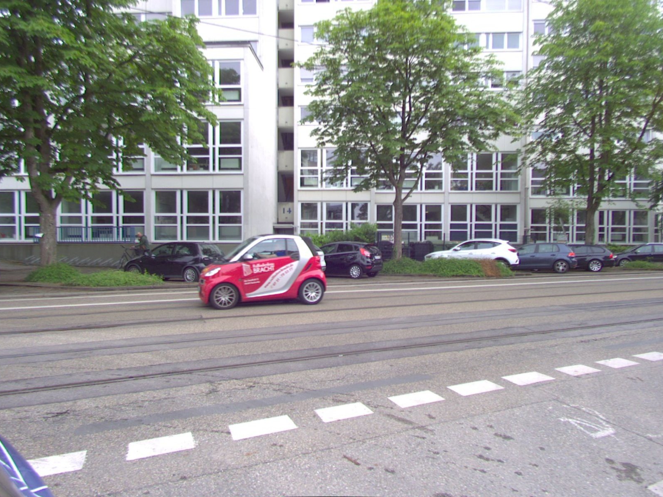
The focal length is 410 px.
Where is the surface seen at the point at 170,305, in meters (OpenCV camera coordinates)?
(-3.55, 1.22, 9.12)

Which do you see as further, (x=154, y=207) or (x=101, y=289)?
(x=154, y=207)

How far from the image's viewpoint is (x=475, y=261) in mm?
17534

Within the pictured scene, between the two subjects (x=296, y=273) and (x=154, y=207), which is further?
(x=154, y=207)

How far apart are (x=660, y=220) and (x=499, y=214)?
2014cm

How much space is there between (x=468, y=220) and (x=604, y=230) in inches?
553

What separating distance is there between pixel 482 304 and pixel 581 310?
6.33 ft

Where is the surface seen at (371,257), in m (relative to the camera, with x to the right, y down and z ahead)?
(1.56, 0.34, 16.14)

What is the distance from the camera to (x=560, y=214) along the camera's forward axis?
30462 mm

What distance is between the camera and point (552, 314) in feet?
26.4

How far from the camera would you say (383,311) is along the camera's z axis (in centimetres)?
842

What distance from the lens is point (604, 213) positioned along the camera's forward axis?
115 feet

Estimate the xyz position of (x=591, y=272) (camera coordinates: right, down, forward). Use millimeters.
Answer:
(13077, 1190, 20700)

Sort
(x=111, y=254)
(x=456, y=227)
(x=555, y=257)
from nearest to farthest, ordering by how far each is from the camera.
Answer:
1. (x=555, y=257)
2. (x=111, y=254)
3. (x=456, y=227)

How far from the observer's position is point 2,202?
24384 millimetres

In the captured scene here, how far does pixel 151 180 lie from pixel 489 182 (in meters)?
26.1

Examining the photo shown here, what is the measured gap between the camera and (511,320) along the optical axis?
7.37 metres

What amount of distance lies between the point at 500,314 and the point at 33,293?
11.9 meters

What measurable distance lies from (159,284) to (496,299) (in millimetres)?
9654

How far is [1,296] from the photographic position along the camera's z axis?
10698 mm

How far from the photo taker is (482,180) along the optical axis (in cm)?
3039

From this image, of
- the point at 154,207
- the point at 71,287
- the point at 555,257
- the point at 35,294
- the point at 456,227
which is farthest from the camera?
the point at 456,227

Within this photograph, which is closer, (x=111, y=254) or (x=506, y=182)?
(x=111, y=254)
